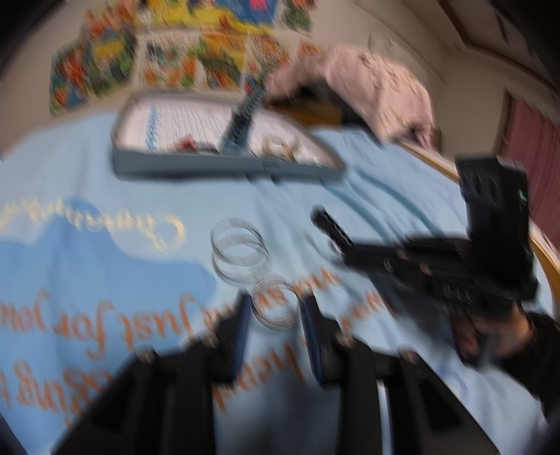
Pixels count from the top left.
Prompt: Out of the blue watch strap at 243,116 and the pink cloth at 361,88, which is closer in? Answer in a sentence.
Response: Of the two, the blue watch strap at 243,116 and the pink cloth at 361,88, the one nearest the camera is the blue watch strap.

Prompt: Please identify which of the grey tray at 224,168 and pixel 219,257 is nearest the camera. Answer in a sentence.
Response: The grey tray at 224,168 and pixel 219,257 differ in depth, and the closer of them is pixel 219,257.

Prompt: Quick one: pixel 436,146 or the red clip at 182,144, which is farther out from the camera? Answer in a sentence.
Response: Out of the red clip at 182,144 and pixel 436,146, the one further from the camera is pixel 436,146.

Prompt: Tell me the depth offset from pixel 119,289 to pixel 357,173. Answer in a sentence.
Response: Pixel 357,173 sits deeper in the scene than pixel 119,289, by 26.7 cm.

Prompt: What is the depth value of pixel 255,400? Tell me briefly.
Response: Pixel 255,400 lies at roughly 8.7 cm from the camera.

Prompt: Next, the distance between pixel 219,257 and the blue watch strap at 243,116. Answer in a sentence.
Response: Measured point to point, pixel 219,257 and the blue watch strap at 243,116 are 16.0 cm apart.

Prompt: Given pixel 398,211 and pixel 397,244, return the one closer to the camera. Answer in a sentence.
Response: Comparing pixel 398,211 with pixel 397,244, the nearer to the camera is pixel 397,244.

